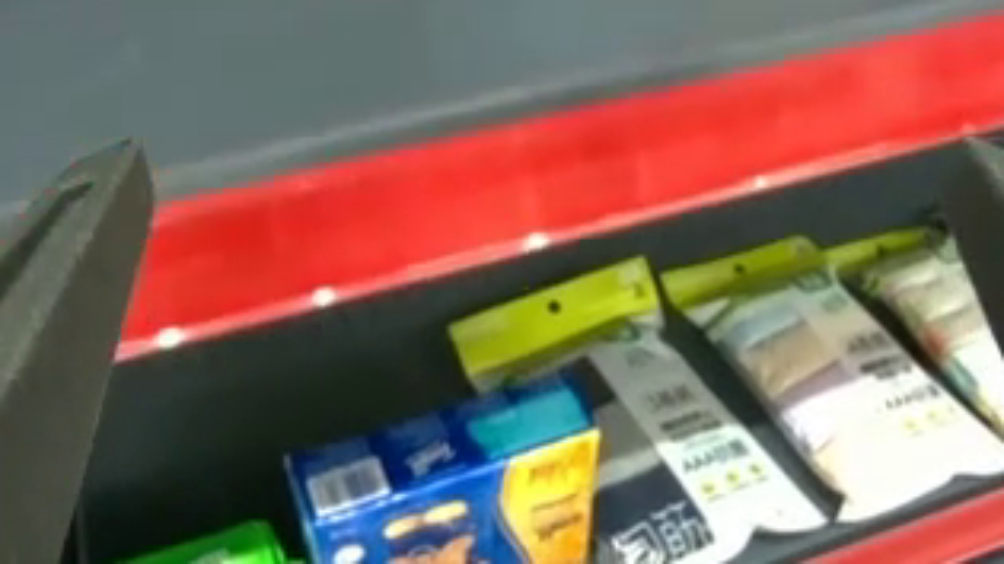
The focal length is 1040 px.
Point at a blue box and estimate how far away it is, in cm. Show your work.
Position in the image: (438, 501)
Edge pixels: (311, 556), (594, 468)
Apparent size = √((594 - 311)² + (556 - 468)²) = 296 px
Real size ≈ 15.9 cm
Depth = focal length · real size / apparent size = 1040 · 15.9 / 296 = 55.9 cm
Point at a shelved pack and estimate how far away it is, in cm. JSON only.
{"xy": [702, 492], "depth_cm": 64.6}
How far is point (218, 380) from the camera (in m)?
0.740
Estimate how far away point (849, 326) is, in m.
0.758
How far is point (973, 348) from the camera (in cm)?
74.9
